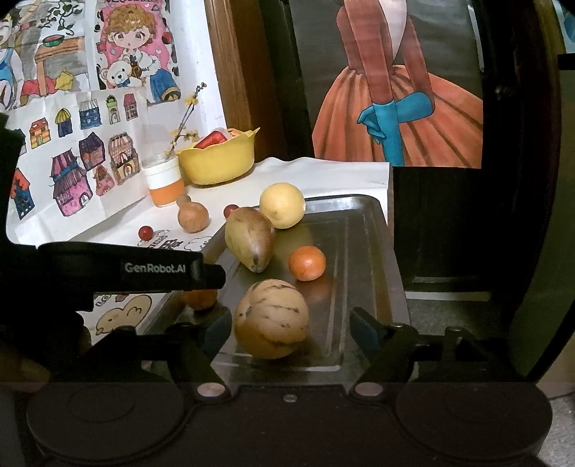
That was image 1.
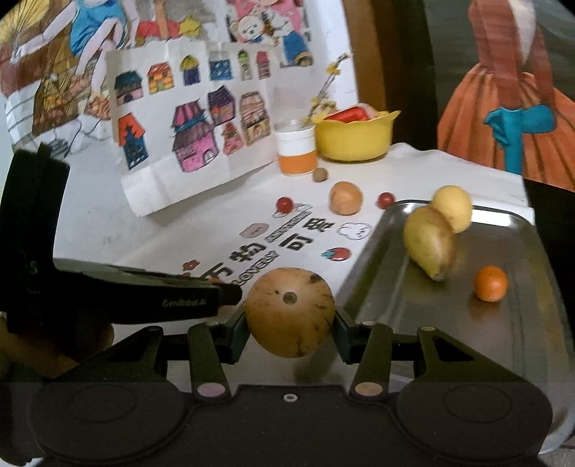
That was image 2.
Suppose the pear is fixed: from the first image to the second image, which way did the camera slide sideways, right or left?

left

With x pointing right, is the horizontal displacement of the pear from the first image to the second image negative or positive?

positive

